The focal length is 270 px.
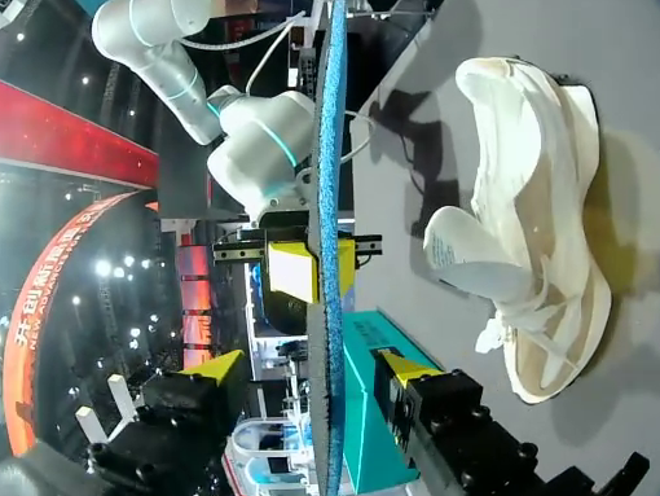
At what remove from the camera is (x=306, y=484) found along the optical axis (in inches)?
160.67

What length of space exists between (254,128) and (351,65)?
99.03 inches

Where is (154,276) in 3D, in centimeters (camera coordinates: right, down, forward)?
(-430.2, 68.2, 573.2)

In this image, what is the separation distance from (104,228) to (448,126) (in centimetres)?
582.4

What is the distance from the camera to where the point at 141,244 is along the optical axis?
5.20 meters

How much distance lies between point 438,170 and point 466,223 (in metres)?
0.28

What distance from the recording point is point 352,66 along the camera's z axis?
2.24m

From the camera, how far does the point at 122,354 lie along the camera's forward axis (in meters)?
4.41

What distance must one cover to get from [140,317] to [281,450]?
439.7cm

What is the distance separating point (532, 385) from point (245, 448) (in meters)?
6.48

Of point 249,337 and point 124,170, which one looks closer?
point 124,170

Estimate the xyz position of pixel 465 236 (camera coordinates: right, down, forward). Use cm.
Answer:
(9.0, -0.8, 16.7)

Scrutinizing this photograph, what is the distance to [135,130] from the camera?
4.63 meters

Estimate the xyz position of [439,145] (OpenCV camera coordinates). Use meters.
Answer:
(0.179, -0.167, 0.401)

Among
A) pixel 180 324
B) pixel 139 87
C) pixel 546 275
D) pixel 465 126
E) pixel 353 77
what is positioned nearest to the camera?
pixel 546 275

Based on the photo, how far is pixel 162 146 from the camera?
2.00 meters

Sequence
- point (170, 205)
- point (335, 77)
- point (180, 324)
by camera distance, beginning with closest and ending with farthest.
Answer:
point (335, 77), point (170, 205), point (180, 324)

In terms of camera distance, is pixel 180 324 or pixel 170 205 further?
pixel 180 324

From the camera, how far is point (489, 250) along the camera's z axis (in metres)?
0.17

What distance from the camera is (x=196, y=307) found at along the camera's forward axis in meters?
6.11

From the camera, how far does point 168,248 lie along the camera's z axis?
593.5 centimetres

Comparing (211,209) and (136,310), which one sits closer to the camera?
(211,209)

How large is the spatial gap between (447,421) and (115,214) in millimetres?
6098
